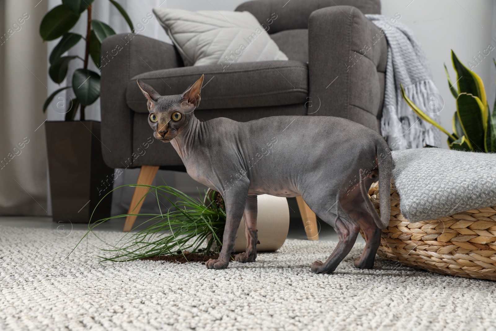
depth of the grey knitted throw blanket near (414,86):
1.8 m.
greater camera distance (the quilted white pillow near (218,37), the sofa seat cushion near (229,84)):
The quilted white pillow.
camera depth of the point at (62,41):
2.0 m.
the hairless grey cat near (280,170) depth value:
1.1 m.
the overturned white plant pot near (265,223)/the black plant pot near (77,171) closer to camera:
The overturned white plant pot.
the point at (253,155) depth:
1.1 m.
farthest of the point at (337,24) and the point at (317,174):
The point at (337,24).
range the hairless grey cat near (280,170) to the black plant pot near (77,171):
1.0 m.
